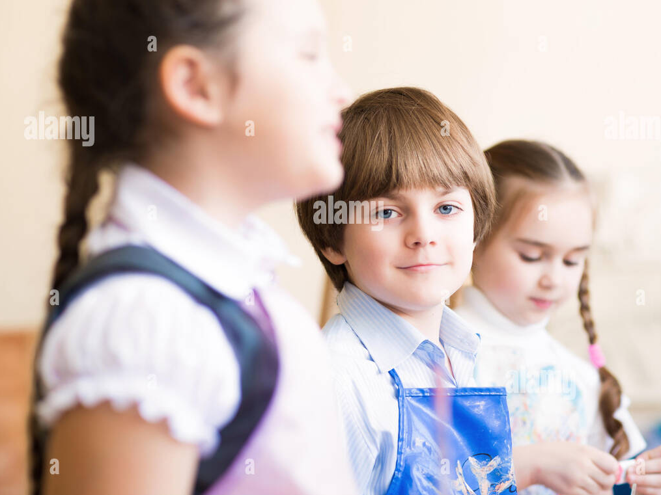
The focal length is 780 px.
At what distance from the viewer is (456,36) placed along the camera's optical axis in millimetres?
1449

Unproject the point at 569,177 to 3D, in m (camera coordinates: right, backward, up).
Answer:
(0.36, -1.18, 0.11)

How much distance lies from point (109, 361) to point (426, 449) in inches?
17.5

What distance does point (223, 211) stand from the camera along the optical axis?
2.07ft

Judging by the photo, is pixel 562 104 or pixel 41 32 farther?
pixel 562 104

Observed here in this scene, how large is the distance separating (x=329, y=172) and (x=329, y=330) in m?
0.34

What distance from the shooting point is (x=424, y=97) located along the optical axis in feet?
3.14

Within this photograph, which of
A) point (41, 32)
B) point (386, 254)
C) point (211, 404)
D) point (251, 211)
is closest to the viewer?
point (211, 404)

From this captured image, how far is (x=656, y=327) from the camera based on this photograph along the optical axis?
7.83 ft

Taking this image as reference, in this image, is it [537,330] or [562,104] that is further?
[562,104]

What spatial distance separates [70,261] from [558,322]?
1.75m

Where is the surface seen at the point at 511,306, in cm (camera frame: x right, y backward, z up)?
(26, -113, -8)

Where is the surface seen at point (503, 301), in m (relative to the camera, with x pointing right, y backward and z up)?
(0.25, -1.13, -0.08)

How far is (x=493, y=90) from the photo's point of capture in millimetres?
1610

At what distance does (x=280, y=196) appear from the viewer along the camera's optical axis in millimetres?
648

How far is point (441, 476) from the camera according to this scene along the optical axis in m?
0.86

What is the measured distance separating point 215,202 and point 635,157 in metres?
1.97

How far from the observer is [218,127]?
2.00ft

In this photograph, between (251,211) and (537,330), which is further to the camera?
(537,330)

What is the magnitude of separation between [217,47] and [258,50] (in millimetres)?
32

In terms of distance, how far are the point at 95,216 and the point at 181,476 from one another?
0.81 ft

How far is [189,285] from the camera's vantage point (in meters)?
0.57

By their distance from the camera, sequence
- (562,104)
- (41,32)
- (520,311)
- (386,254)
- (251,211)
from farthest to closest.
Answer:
(562,104) > (41,32) > (520,311) > (386,254) > (251,211)
